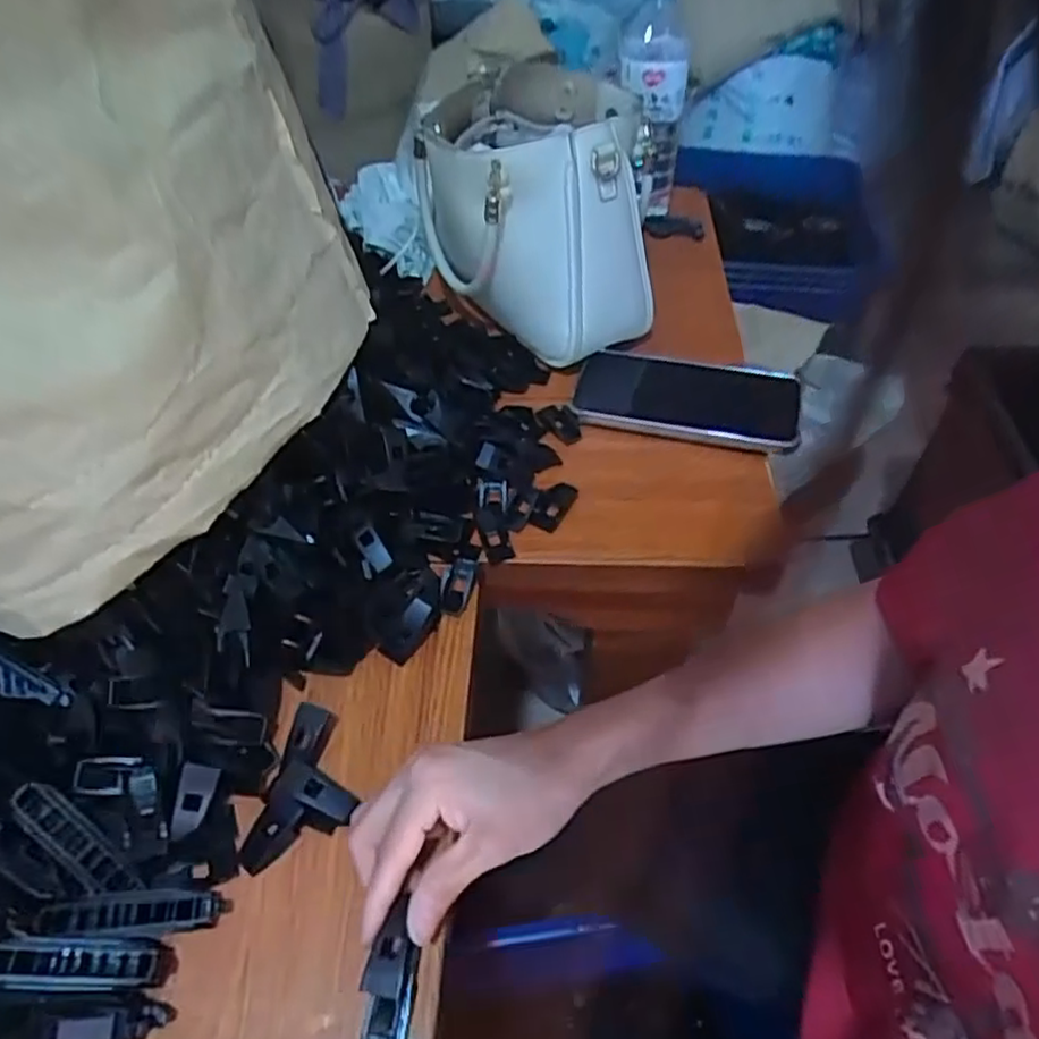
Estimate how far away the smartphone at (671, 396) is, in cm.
59.2
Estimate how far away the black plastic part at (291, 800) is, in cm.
40.3
